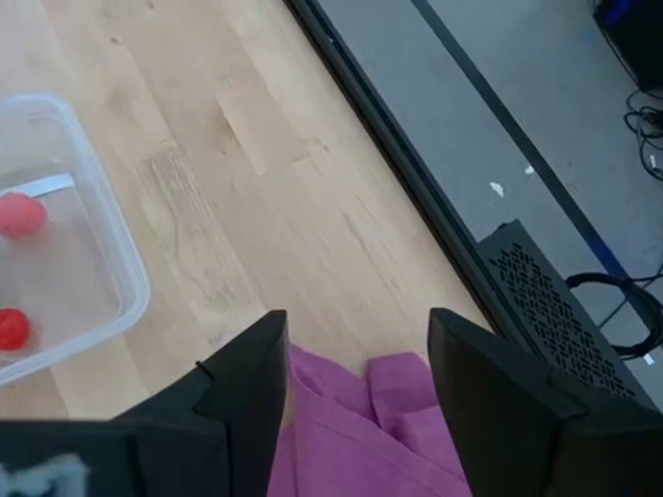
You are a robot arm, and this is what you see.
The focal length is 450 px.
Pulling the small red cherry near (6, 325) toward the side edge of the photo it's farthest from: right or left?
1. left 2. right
2. right
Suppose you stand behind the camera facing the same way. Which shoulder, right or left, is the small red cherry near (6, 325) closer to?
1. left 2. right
1. left
